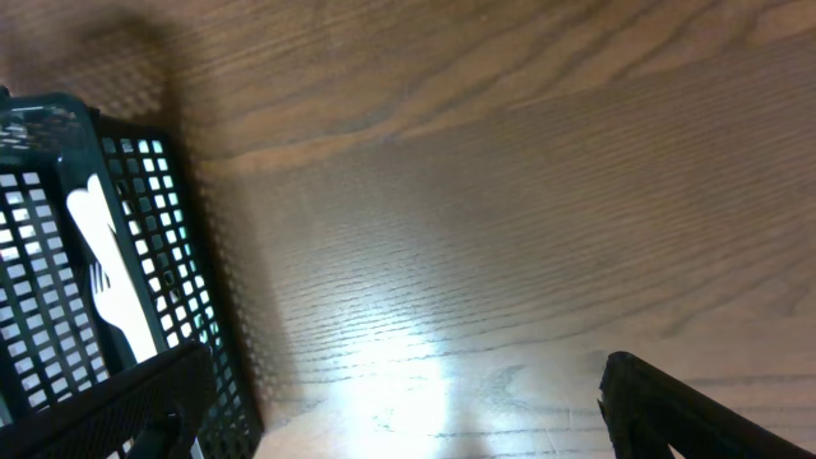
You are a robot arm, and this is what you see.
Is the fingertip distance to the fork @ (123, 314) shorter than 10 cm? No
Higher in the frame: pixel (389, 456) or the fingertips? In the frame, the fingertips appear higher than pixel (389, 456).
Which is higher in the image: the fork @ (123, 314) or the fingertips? In the image, the fork @ (123, 314) appears higher than the fingertips.
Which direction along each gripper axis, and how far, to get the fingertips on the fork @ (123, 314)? Move the gripper 22.3 cm to the left, 12.6 cm down and 19.3 cm forward.
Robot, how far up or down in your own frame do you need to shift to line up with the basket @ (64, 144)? Move 0.4 cm up.
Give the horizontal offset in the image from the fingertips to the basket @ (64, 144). Something like 24.5 cm to the left.
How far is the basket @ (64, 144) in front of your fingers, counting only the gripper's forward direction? 21.8 cm.
